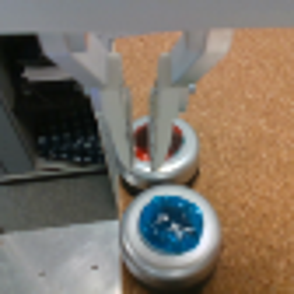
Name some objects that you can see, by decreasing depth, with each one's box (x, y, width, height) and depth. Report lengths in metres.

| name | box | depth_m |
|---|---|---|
| silver tin with blue top | [119, 116, 81, 73] | 0.277 |
| silver tin with blue top | [119, 186, 101, 104] | 0.230 |

